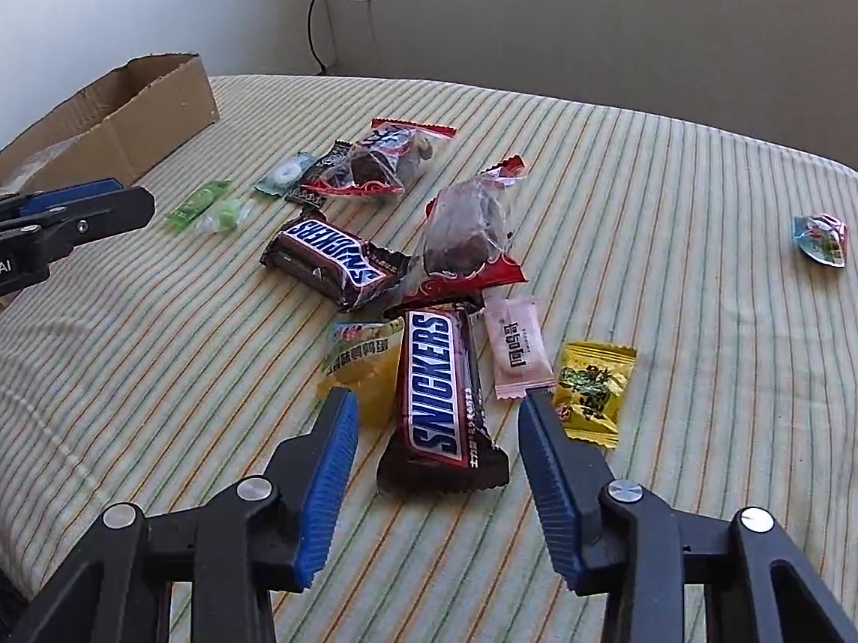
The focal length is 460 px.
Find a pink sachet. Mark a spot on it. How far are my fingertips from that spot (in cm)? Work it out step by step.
Where the fingertips would meet: pixel (436, 413), depth ≈ 12.9 cm
Pink sachet: pixel (511, 321), depth ≈ 18.3 cm
Forward = object depth − fingertip depth = 18.3 − 12.9 = 5.4 cm
Right of the fingertips ≈ 3.0 cm
Down from the fingertips ≈ -2.2 cm
Straight-line distance = √(forward² + right² + down²) = √(5.4² + 3.0² + (-2.2)²) = 6.6 cm
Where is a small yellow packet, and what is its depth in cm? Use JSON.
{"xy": [595, 372], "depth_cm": 15.9}
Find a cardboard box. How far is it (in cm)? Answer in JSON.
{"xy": [145, 107], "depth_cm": 28.4}
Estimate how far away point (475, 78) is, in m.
0.650
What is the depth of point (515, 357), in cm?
17.1
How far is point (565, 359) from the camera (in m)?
0.169
